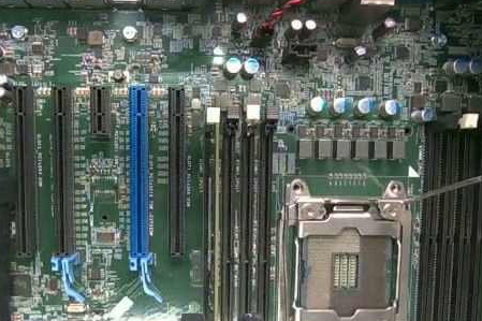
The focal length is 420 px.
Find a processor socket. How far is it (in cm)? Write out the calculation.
Position in the image: (352, 242)
Edges: (294, 267), (409, 267)
Apparent size = 409 - 294 = 115 px
Actual size ≈ 6.8 cm
Distance from the camera = focal length * actual size / apparent size = 420 * 6.8 / 115 = 24.8 cm
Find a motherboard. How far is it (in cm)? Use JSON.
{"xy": [209, 166], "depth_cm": 23.3}
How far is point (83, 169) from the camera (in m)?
0.232
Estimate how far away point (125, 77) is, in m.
0.228
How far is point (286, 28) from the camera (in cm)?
23.0
